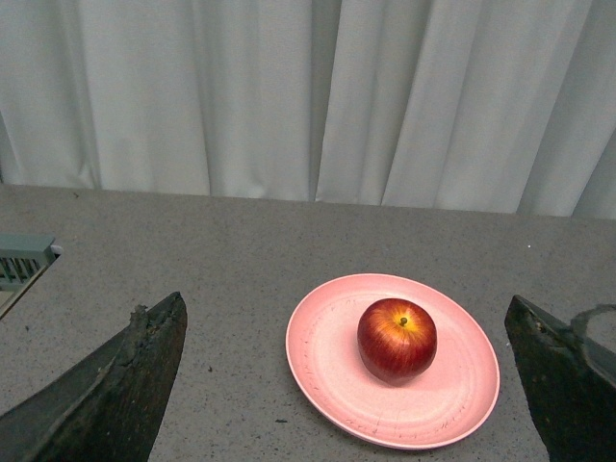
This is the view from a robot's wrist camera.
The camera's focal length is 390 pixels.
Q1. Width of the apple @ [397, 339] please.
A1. 7.8 centimeters

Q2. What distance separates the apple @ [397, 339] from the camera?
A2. 36.5 centimeters

